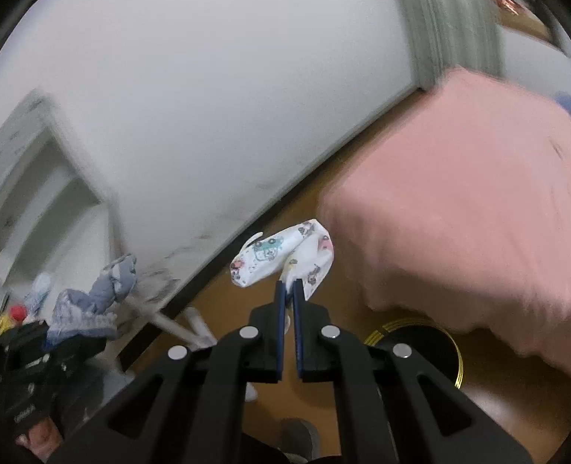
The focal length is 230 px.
Question: Which is closer to where the photo was taken from, the white cartoon-print mask located at x=283, y=257 or pixel x=402, y=273?
Answer: Closer: the white cartoon-print mask located at x=283, y=257

Question: Which is nearer to us in this shot, pixel x=329, y=45 or pixel x=173, y=205?
Answer: Pixel x=173, y=205, I think.

Question: Tell me which of pixel x=383, y=180 and pixel x=203, y=138 sits nearer to the lens.
Answer: Pixel x=383, y=180 sits closer.

Question: Pixel x=352, y=218 is how far from the camera?
Answer: Roughly 0.507 meters from the viewpoint.

Question: distance from camera to pixel x=441, y=135?
Answer: I'd say 0.581 meters.

